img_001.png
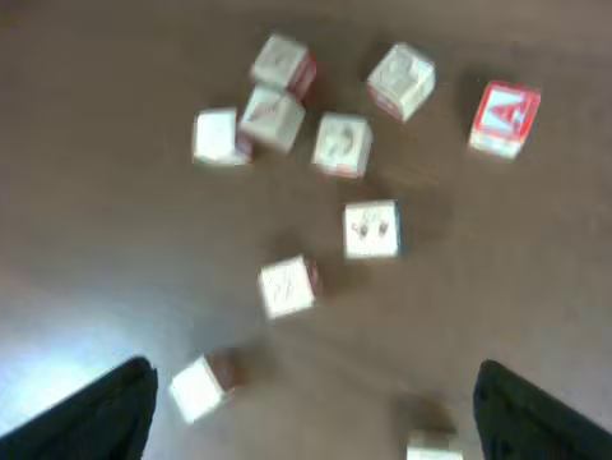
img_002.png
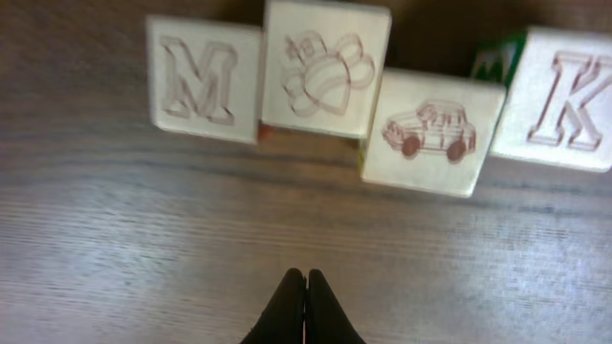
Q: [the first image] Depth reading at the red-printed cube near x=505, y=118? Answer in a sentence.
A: I'd say 24.3 centimeters.
